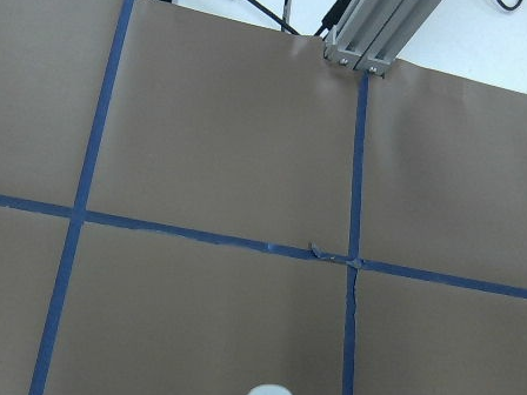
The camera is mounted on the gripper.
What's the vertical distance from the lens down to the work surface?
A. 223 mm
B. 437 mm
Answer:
B.
